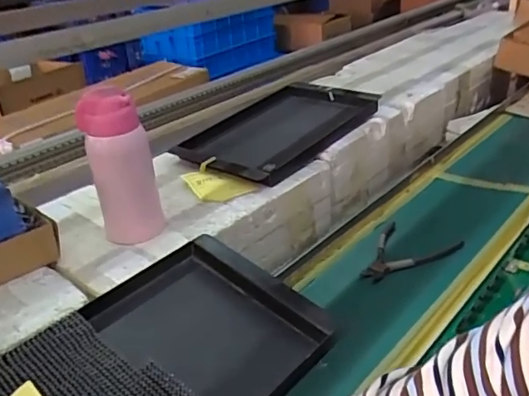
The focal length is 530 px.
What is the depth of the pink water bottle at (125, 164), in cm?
68.6
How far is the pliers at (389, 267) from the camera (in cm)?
71.9
